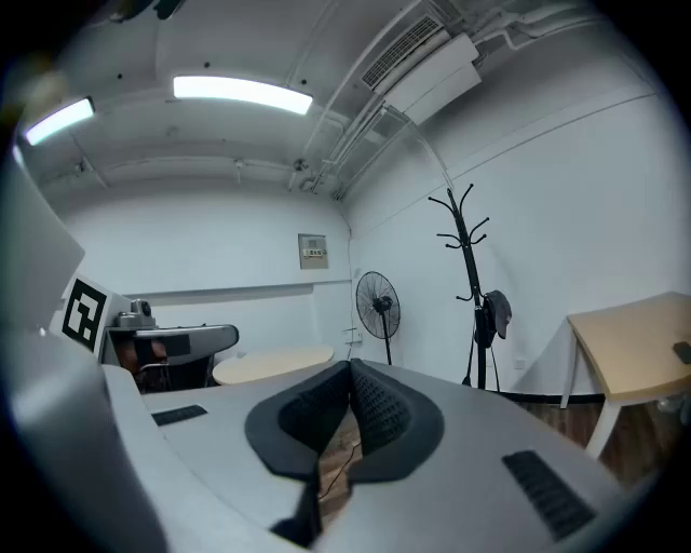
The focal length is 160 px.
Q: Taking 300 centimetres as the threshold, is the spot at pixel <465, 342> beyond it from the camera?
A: no
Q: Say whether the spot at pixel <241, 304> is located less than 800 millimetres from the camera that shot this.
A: no
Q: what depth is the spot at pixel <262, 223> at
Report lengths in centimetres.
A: 219.7 centimetres
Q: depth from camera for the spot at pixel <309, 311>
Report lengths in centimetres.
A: 241.8 centimetres
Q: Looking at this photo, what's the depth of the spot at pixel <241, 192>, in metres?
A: 2.077 metres
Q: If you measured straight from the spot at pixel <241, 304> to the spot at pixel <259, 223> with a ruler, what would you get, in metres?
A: 1.192 metres
